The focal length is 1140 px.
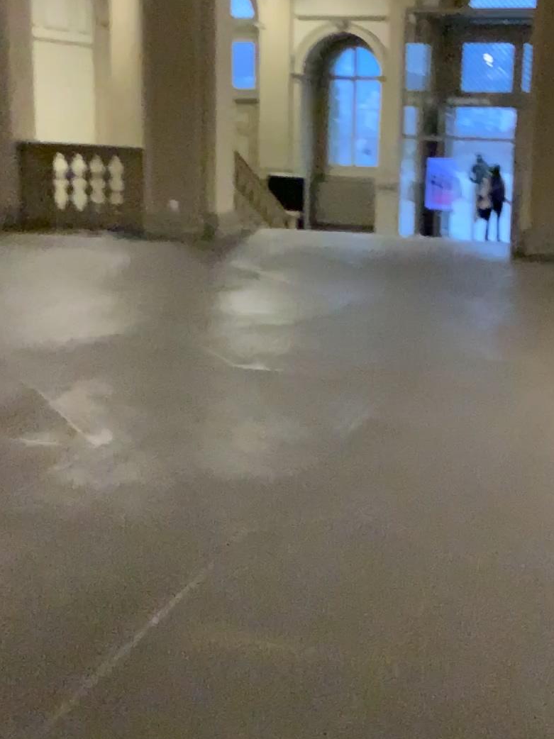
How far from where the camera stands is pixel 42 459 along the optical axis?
4918 mm

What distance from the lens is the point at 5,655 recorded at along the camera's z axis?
3.26 metres

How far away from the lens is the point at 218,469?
15.8ft

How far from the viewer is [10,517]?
428 cm

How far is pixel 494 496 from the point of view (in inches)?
179

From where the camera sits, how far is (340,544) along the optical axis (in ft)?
13.4

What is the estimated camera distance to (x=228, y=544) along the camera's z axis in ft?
13.3

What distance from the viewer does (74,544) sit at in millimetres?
4043

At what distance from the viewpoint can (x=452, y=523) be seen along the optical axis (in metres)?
4.28
